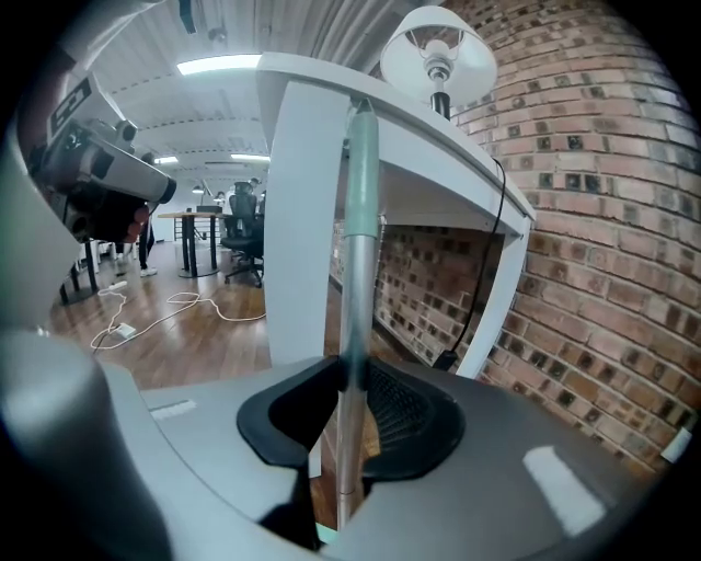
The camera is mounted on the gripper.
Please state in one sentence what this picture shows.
The picture shows a robotic gripper holding a metal pole with a pale green upper section beside a white table in an indoor room.
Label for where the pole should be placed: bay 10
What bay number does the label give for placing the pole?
The label gives bay 10.
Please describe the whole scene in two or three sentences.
A wide-angle view from a gripper shows its dark jaws closed around an upright pole in front of a white piece of furniture, with a brick wall on the right. On the left, a room with a wooden floor extends into the background, where there are a desk, a black office chair and part of a person. A white cable lies on the floor, and bright lights are mounted overhead.
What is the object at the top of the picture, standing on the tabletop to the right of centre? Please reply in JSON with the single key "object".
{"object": "lamp"}
Estimate depth: the point at pixel x=360, y=219.
9.7 cm
